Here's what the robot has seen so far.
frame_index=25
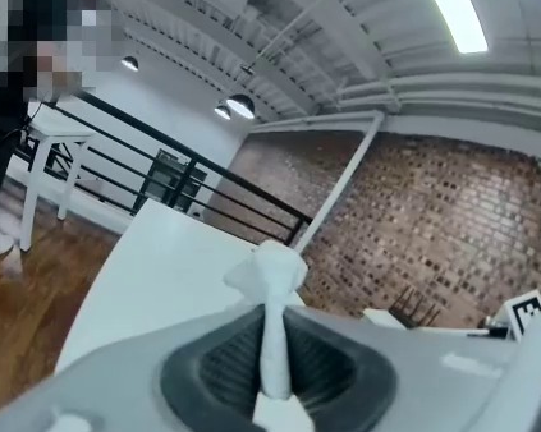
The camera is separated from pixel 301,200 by 2.67 m.
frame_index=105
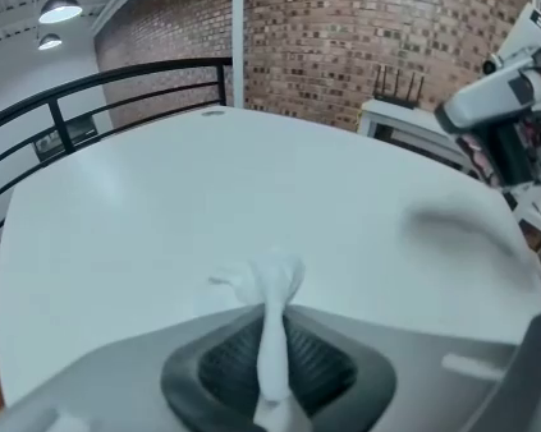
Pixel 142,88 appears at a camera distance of 2.43 m.
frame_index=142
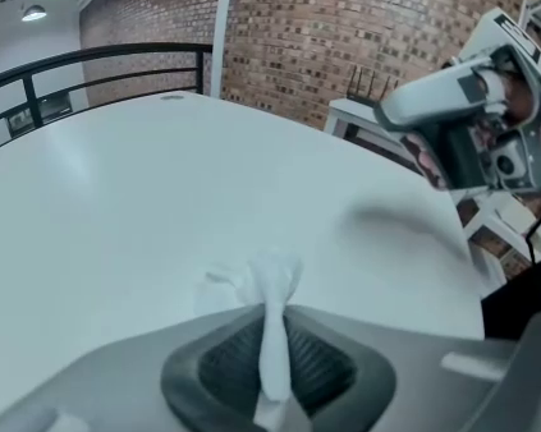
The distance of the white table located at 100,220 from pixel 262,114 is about 0.38 m.
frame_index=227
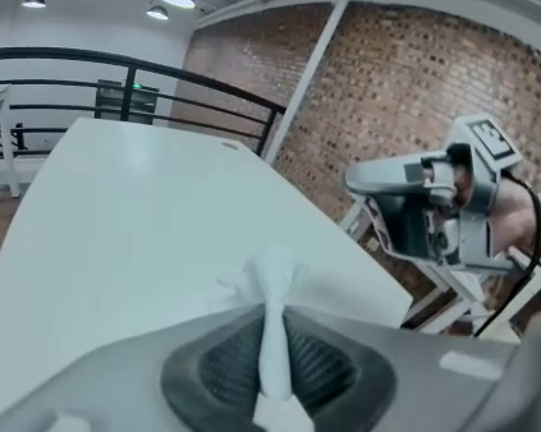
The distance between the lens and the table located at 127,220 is 0.22 m.
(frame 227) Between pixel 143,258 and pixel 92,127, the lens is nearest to pixel 143,258.
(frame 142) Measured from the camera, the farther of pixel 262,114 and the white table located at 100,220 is pixel 262,114.
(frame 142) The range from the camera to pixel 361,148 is 0.35 m.
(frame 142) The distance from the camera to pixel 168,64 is 1.71 m.
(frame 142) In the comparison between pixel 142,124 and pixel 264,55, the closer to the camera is pixel 142,124.
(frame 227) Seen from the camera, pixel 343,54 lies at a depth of 1.39 m.
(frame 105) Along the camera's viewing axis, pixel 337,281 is 0.14 m out.
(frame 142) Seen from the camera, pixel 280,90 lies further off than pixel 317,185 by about 1.16 m.
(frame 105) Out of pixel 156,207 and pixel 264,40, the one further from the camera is pixel 264,40.
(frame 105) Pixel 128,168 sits 0.24 m from the camera.
